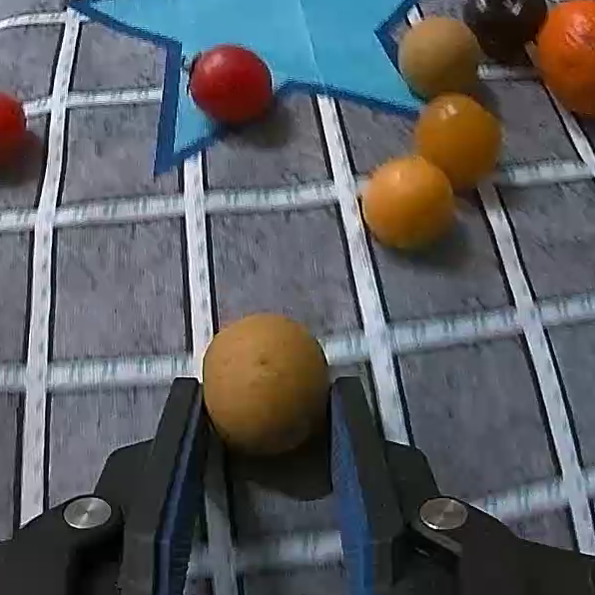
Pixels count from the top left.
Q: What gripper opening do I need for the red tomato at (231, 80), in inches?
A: Around 0.9in, I'd say.
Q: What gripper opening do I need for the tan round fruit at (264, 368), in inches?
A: Around 0.9in, I'd say.
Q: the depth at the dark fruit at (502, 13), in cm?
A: The camera is 17.4cm from the dark fruit at (502, 13).
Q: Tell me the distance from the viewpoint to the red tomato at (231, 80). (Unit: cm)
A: The red tomato at (231, 80) sits about 16.0cm away.
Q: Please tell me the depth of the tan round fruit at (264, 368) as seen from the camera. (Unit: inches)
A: That's 4.3in.
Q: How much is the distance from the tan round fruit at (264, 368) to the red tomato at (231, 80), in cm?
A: 8.4cm or so.
